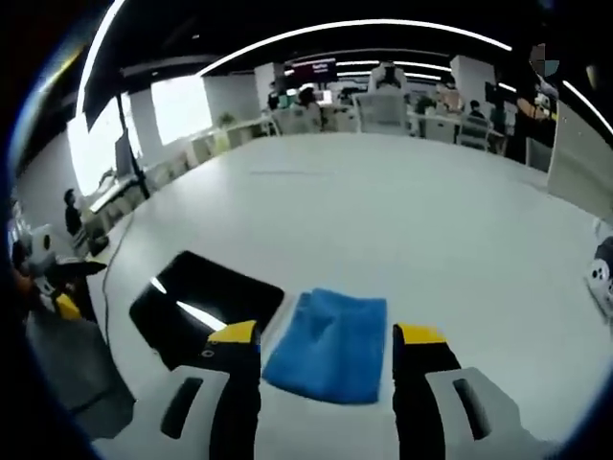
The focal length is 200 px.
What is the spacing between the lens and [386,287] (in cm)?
21.5

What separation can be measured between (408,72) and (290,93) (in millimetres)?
3468

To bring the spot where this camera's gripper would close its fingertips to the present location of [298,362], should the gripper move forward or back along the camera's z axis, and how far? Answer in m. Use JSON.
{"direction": "forward", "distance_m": 0.019}

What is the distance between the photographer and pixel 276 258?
272mm

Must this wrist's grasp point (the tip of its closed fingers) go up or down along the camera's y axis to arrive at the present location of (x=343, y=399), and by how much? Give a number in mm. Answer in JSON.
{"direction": "down", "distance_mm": 73}

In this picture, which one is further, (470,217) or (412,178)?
(412,178)

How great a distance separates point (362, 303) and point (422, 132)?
8.906 feet

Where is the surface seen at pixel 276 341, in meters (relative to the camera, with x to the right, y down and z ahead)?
(-0.039, 0.104, 0.174)

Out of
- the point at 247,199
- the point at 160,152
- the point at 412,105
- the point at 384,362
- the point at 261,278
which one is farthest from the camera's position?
the point at 160,152

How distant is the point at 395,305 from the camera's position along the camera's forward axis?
0.19 meters

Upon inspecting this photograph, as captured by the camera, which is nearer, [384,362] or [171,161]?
[384,362]

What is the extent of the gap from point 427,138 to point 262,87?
5051 mm

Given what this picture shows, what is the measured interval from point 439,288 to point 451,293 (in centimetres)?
1.7

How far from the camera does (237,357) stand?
0.07m

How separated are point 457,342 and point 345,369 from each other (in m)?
0.12

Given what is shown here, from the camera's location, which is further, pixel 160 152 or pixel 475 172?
pixel 160 152

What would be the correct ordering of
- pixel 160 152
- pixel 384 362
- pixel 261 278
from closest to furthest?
pixel 384 362, pixel 261 278, pixel 160 152

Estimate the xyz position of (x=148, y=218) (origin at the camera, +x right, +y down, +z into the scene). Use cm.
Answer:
(-50.4, -4.8, 45.1)

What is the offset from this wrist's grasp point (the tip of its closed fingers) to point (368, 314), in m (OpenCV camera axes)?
(0.038, 0.021, 0.050)

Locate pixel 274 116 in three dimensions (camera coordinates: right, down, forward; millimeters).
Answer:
(-429, -1203, 1767)

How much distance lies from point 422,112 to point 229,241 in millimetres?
3051

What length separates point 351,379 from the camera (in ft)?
0.43

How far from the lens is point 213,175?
0.64 m

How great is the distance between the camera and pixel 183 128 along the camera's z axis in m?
3.58

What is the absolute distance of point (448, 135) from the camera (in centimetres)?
197.9

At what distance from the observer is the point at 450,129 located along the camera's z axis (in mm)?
1930

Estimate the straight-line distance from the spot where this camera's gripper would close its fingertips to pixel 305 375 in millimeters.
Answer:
64
